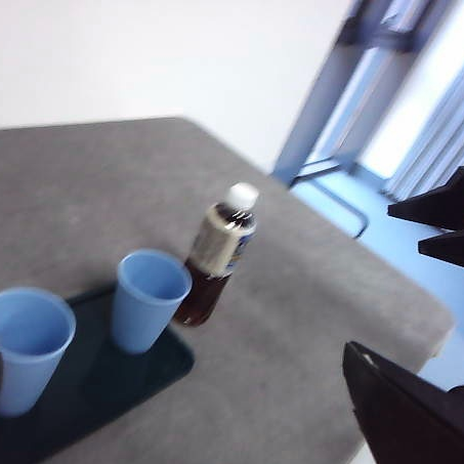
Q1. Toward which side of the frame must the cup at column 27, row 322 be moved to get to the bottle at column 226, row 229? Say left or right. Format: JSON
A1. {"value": "right"}

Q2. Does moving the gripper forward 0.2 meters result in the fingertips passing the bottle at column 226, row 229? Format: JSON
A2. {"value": false}

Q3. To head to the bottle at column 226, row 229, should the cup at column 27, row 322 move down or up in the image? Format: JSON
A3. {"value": "up"}

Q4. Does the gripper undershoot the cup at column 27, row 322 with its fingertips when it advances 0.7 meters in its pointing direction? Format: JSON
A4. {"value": false}

